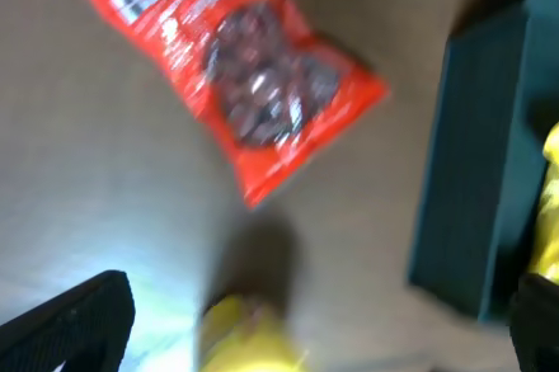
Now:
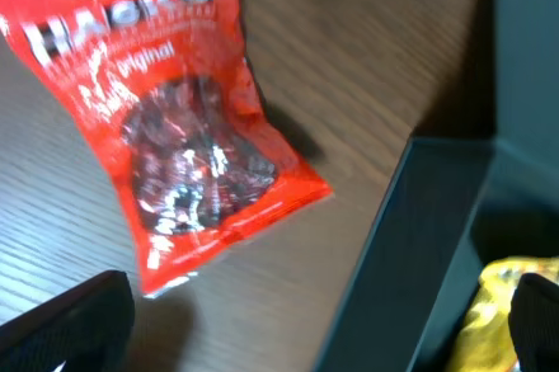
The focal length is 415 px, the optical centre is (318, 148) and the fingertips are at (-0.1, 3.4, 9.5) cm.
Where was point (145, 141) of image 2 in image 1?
[223, 72]
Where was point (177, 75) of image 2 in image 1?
[240, 7]
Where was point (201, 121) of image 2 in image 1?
[267, 44]
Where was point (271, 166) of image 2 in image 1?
[332, 76]
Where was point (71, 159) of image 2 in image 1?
[163, 107]
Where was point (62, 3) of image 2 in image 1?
out of view
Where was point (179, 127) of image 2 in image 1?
[250, 54]
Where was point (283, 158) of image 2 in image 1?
[340, 68]
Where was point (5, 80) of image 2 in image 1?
[100, 49]
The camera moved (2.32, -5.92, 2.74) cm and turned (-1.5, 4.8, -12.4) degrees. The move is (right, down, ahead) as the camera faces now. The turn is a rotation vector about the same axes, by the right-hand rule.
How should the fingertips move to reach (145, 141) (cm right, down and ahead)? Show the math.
In image 1: (223, 72)
Lens distortion: small
With the camera's turn undone = (223, 72) rotated by (1.5, -4.8, 12.4) degrees = (206, 36)
Parallax in y = 36 - 141 = -105 px
Pixels from centre = 36 - 148 = -112 px
Depth = (focal length · move down - pixels from centre · move ahead) / parallax = (415 · (-5.92) - (-112) · 2.74) / (-105) = (-2456.8 - (-306.88)) / (-105) = -2149.92 / (-105) = 20.5 cm
Right of the camera = (x - centre x) · depth / focal length = (145 - 318) · 20.5 / 415 = -8.5 cm
Down from the camera = (y - centre y) · depth / focal length = (141 - 148) · 20.5 / 415 = -0.3 cm
From the fingertips = (right, down, depth) - fingertips = (-8.5, -0.3, 20.5) - (-0.1, 3.4, 9.5) = (-8.4, -3.7, 11.0) cm
Would closing now pinch that exact spot? no
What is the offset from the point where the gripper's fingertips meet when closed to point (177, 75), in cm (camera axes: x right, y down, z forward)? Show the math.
In image 1: (240, 7)
Lens distortion: small
With the camera's turn undone = (240, 7) rotated by (1.5, -4.8, 12.4) degrees = (237, -25)
Parallax in y = -25 - 75 = -100 px
Pixels from centre = -25 - 148 = -173 px
Depth = (focal length · move down - pixels from centre · move ahead) / parallax = (415 · (-5.92) - (-173) · 2.74) / (-100) = (-2456.8 - (-474.02)) / (-100) = -1982.78 / (-100) = 19.8 cm
Right of the camera = (x - centre x) · depth / focal length = (177 - 318) · 19.8 / 415 = -6.7 cm
Down from the camera = (y - centre y) · depth / focal length = (75 - 148) · 19.8 / 415 = -3.5 cm
From the fingertips = (right, down, depth) - fingertips = (-6.7, -3.5, 19.8) - (-0.1, 3.4, 9.5) = (-6.6, -6.9, 10.3) cm
Would closing now pinch that exact spot? no
